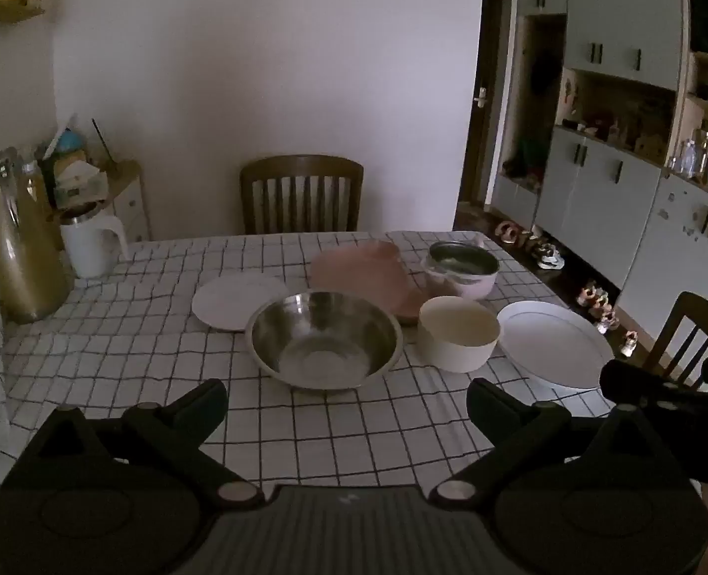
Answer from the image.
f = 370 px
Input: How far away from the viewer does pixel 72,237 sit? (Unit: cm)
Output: Pixel 72,237 sits 53.8 centimeters from the camera.
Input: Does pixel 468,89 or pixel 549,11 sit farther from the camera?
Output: Of pixel 468,89 and pixel 549,11, the more remote from the camera is pixel 549,11.
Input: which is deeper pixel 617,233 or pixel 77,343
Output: Ranking pixel 617,233 and pixel 77,343 by depth, the farther comes out as pixel 617,233.
